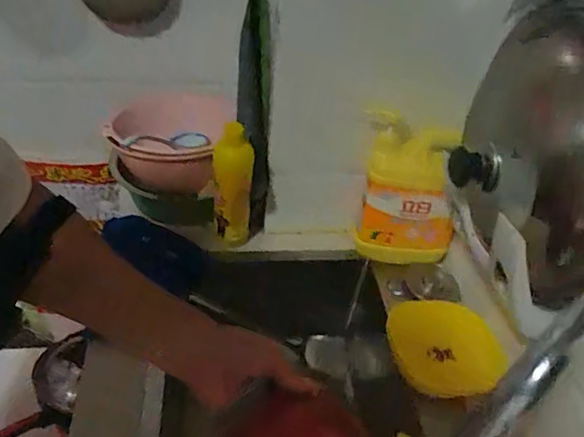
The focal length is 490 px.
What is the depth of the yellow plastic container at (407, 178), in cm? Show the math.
Endpoints: (398, 114), (378, 262)
Physical size ≈ 22.2 cm
Size in pixels = √((398 − 378)² + (262 − 114)²) = 149 px
Distance from the camera = focal length × physical size / size in pixels = 490 × 22.2 / 149 = 73.0 cm
